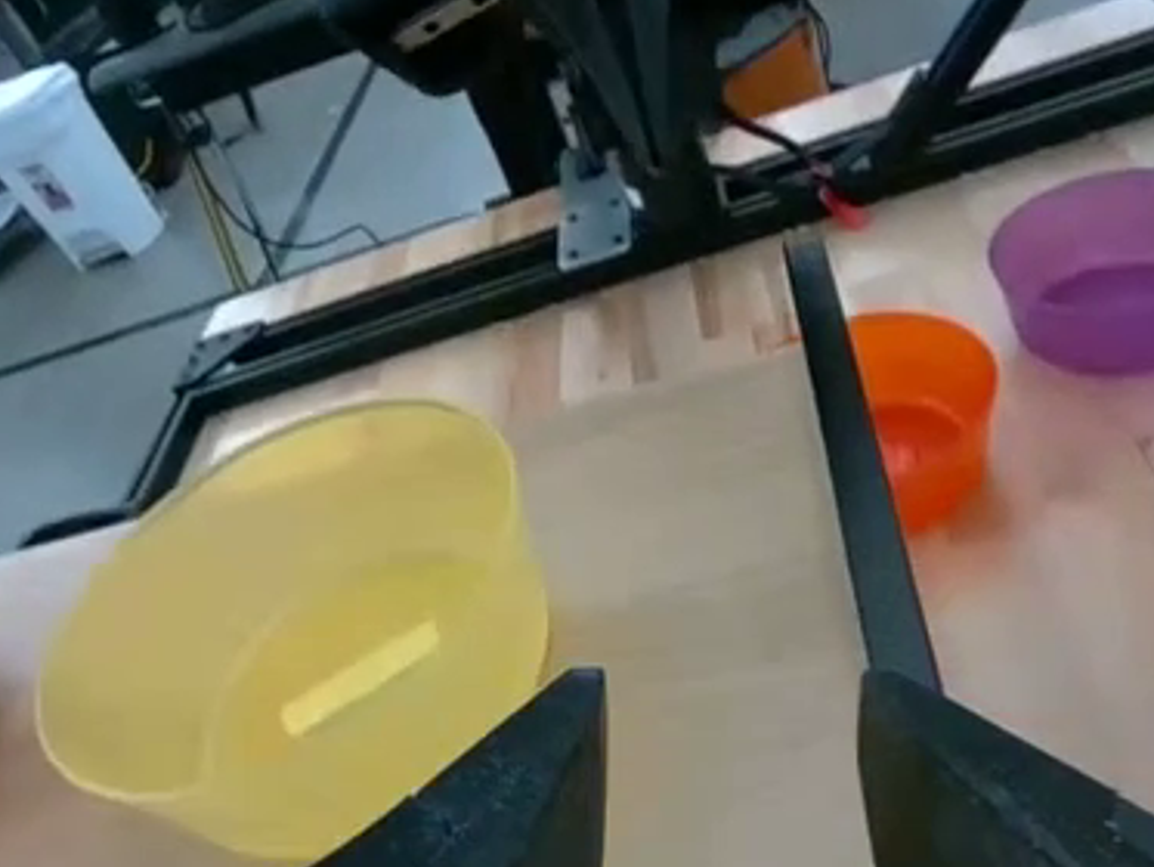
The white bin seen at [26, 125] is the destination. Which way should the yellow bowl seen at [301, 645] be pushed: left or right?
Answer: left
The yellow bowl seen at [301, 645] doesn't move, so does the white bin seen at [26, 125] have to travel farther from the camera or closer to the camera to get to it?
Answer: closer
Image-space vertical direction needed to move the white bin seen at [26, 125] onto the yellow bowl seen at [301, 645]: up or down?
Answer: down
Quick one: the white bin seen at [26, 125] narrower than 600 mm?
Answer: yep
